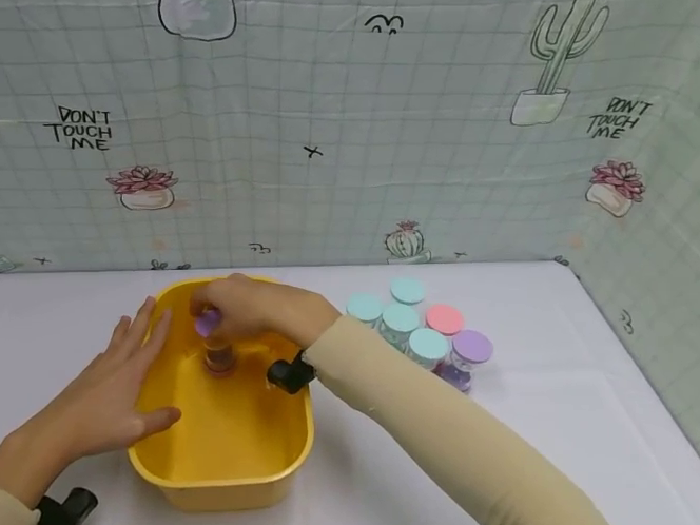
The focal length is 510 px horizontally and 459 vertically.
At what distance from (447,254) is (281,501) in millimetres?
453

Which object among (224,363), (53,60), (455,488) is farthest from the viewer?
(224,363)

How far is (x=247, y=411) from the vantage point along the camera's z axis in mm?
615

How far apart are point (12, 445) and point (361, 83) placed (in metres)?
0.483

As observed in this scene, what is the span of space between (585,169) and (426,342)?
0.336m

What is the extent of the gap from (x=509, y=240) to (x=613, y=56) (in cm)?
31.4

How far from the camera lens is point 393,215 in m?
0.716

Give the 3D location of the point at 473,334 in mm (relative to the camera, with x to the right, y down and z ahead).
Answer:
(139, 91, 623)

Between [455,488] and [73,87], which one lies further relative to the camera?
[73,87]

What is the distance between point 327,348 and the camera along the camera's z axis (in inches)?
17.17

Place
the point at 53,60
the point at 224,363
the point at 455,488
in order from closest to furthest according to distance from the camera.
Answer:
1. the point at 455,488
2. the point at 53,60
3. the point at 224,363

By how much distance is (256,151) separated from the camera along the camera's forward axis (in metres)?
0.587

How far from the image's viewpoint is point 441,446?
1.281 feet

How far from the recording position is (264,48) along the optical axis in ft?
1.586

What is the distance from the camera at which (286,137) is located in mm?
572

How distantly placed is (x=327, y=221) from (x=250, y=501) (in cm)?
38.1

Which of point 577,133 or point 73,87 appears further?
point 577,133

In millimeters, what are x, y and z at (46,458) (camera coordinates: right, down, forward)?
(-236, 170, 385)

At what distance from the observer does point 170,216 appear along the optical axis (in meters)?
0.661

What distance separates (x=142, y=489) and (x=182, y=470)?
44 mm

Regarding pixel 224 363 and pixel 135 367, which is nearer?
pixel 135 367

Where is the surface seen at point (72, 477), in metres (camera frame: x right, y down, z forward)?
(-0.289, 0.251, 0.523)

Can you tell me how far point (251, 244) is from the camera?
28.77 inches
